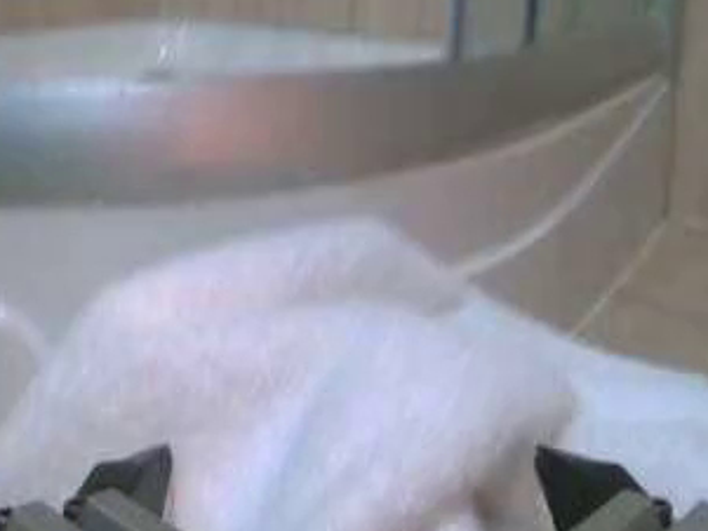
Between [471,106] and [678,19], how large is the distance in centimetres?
49.9

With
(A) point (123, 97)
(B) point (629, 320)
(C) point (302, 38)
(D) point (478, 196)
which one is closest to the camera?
(A) point (123, 97)

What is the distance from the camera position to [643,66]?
2.814 feet

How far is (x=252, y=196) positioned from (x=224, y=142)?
3.2 cm

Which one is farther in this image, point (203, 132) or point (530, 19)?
point (530, 19)

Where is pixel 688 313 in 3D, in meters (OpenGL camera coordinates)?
(0.326, -0.034, -0.770)

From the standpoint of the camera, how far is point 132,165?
487mm

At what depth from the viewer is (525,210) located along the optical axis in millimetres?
623

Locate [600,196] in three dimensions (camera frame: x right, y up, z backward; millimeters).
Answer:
(241, 53, -765)

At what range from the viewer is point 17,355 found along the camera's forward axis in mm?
486

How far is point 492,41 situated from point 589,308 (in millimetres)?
271

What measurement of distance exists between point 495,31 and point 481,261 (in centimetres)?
13.2

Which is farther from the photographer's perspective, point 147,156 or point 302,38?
point 302,38

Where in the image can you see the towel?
(309, 372)

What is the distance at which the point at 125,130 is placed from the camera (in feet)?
1.587

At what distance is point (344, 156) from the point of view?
0.523 m

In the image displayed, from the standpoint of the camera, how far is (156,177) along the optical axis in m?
0.489

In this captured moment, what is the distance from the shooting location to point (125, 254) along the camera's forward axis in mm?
489
